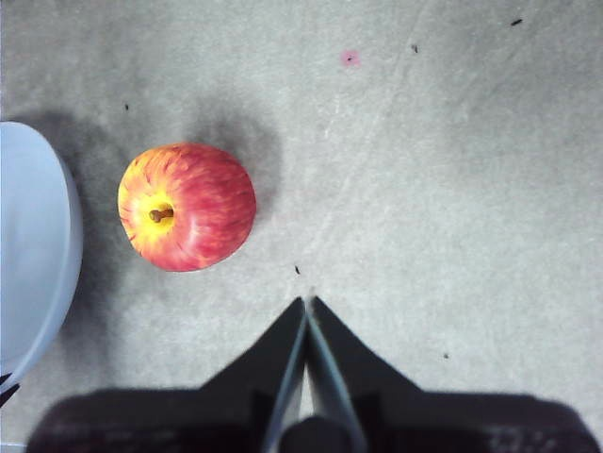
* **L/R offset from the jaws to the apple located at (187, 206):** 63 mm to the left.
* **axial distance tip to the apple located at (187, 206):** 96 mm.
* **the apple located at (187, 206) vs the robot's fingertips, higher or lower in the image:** Higher.
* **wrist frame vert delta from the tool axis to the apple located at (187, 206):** 1 mm up.
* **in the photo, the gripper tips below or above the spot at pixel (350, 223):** Below.
